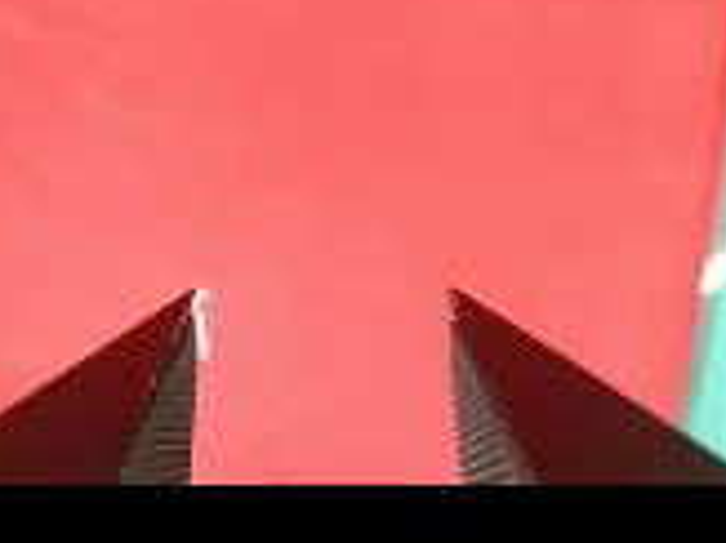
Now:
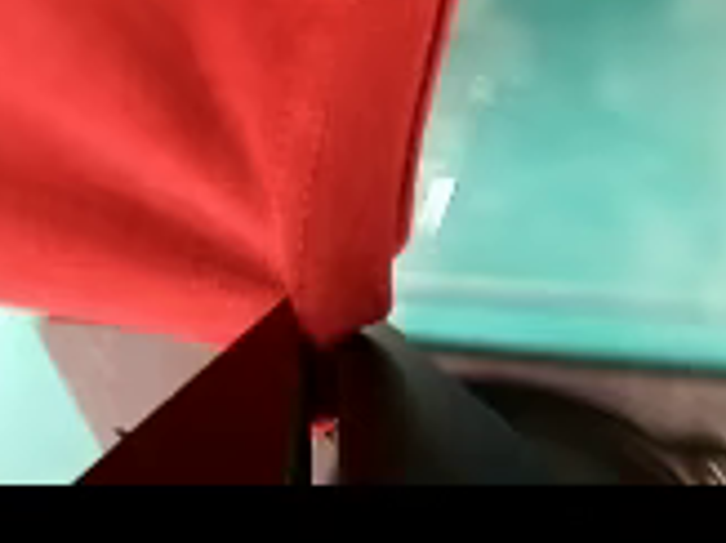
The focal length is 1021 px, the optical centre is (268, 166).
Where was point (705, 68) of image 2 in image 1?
out of view
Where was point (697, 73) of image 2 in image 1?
out of view
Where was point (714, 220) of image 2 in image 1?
out of view
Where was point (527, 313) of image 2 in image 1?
out of view
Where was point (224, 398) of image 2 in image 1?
on the gripper
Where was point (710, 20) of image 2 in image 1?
out of view
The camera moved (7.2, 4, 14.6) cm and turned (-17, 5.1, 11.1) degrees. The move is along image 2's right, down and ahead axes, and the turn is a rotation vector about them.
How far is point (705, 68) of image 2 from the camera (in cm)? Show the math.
Same point in image 1: out of view, so can't triangulate
Estimated depth ≈ 23.1 cm
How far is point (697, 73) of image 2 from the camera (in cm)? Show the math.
Same point in image 1: out of view, so can't triangulate
Estimated depth ≈ 23.2 cm
